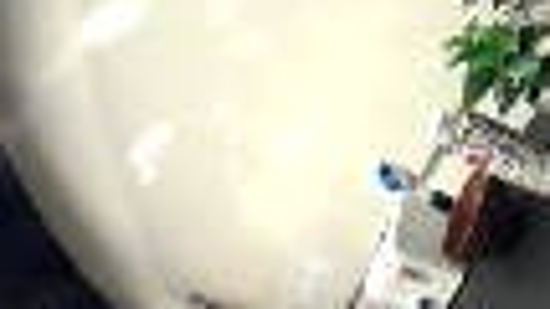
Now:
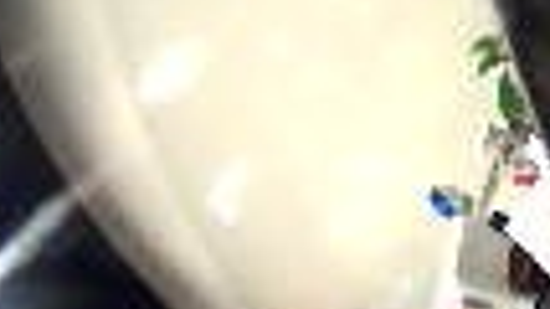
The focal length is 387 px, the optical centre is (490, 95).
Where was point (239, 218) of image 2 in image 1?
[158, 178]
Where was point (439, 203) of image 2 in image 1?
[387, 177]
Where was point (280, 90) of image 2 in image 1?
[227, 48]
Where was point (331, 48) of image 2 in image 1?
[287, 13]
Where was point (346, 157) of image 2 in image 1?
[285, 120]
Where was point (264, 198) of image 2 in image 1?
[192, 157]
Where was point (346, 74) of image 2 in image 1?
[298, 40]
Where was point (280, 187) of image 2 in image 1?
[210, 147]
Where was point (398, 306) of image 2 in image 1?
[316, 275]
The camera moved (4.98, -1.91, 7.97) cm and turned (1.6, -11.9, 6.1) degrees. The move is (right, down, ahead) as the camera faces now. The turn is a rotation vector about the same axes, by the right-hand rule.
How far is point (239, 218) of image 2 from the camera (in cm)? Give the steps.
Match in image 1: (158, 178)
Lens distortion: too large to triangulate
Depth ≈ 137.3 cm
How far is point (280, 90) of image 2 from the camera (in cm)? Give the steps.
Match in image 1: (227, 48)
Lens distortion: too large to triangulate
Depth ≈ 92.1 cm
